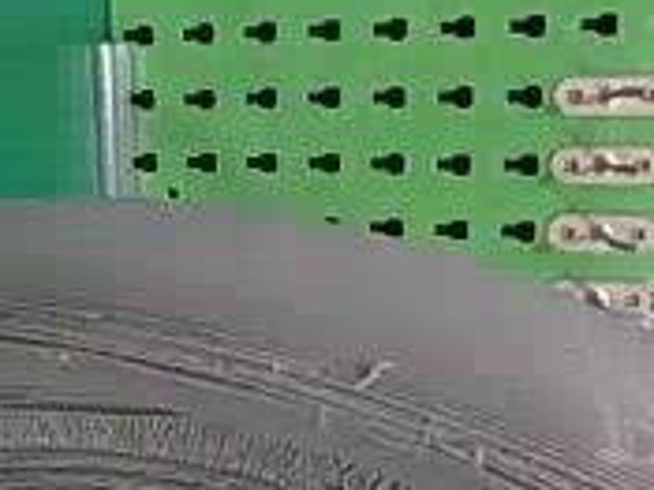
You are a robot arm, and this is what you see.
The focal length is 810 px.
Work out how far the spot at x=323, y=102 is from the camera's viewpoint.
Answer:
It's 68.5 cm away.
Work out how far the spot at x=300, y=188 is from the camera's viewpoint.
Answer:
It's 68.3 cm away.
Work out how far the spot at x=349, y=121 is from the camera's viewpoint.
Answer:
It's 66.9 cm away.
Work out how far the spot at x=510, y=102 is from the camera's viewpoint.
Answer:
It's 64.6 cm away.
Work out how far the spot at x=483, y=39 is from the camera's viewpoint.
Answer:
It's 64.3 cm away.
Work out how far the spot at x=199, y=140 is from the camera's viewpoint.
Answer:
It's 69.1 cm away.
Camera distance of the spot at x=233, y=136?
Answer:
It's 68.6 cm away.
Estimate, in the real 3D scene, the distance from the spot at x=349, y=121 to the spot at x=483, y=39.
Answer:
About 12.3 cm, straight-line.
